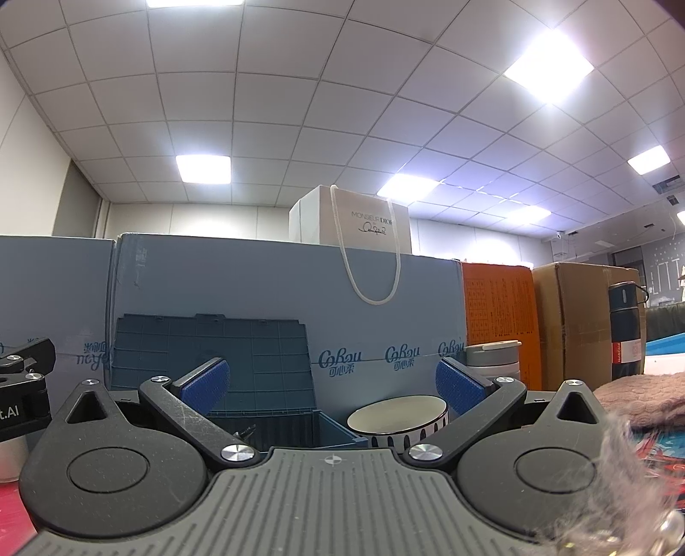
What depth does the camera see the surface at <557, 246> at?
5.05 m.
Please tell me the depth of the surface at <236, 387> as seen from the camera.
0.28 m.
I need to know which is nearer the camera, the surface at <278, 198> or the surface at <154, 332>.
The surface at <154, 332>.
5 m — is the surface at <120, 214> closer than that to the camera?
Yes.
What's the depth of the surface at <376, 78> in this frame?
1.90 m.
